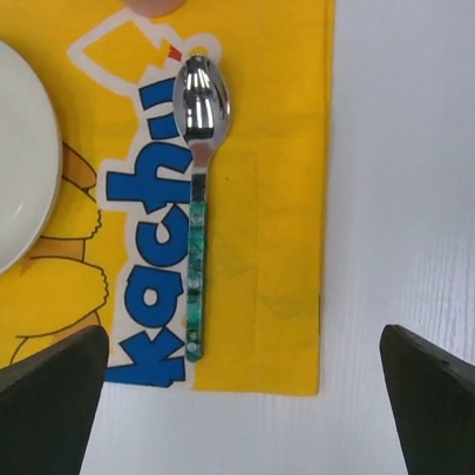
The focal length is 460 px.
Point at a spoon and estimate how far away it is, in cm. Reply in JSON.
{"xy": [201, 93], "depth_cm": 30.6}
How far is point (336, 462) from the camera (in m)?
0.32
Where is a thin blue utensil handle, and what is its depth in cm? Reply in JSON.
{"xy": [196, 262], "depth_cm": 32.8}
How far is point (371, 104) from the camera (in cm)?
30.7
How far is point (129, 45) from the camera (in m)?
0.34
